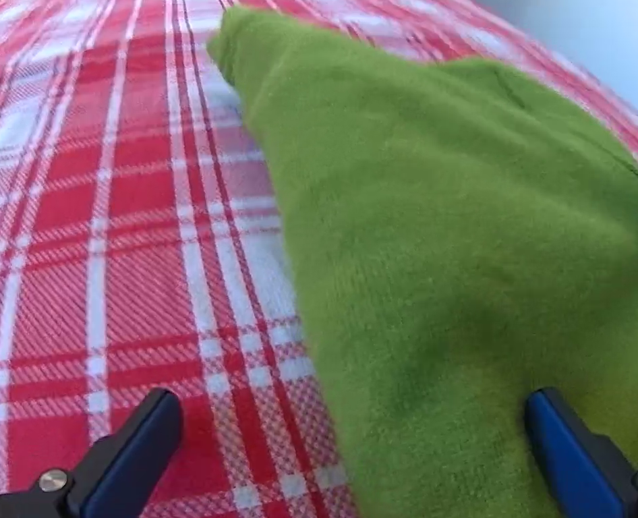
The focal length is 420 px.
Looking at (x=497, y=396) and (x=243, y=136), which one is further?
(x=243, y=136)

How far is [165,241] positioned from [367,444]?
0.12 metres

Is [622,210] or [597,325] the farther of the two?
[622,210]

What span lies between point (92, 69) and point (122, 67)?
0.03m

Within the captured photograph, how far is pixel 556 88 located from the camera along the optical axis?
1.232ft

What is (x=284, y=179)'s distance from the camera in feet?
0.47

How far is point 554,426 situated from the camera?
0.08m

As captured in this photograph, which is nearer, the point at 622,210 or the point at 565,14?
the point at 622,210

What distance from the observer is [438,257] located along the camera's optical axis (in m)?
0.11

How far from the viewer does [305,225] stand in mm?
127

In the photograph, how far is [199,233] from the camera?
172 millimetres

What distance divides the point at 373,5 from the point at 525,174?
448mm

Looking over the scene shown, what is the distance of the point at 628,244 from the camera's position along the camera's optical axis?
0.445ft

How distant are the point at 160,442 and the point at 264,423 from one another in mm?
36

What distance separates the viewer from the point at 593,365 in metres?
0.11

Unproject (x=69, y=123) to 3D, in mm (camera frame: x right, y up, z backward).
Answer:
(-163, 88, -223)

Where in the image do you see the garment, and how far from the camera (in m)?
(450, 251), 0.116 m

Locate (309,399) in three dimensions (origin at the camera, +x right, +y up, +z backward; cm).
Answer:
(-0.3, -4.5, -12.9)
